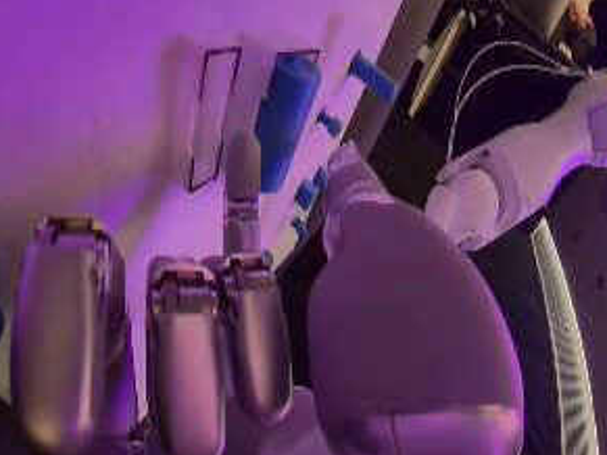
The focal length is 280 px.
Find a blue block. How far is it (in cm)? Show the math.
Location: (288, 113)
Edges: (260, 111), (305, 127)
Span in the image = sqrt((305 - 260)^2 + (127 - 111)^2) = 48 px
Real span ≈ 2.4 cm
Distance from the camera = focal length * real span / span in the image = 280 * 2.4 / 48 = 14.0 cm
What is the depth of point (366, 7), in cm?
19.8
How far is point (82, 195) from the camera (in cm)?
8.6
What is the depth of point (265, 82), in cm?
12.9
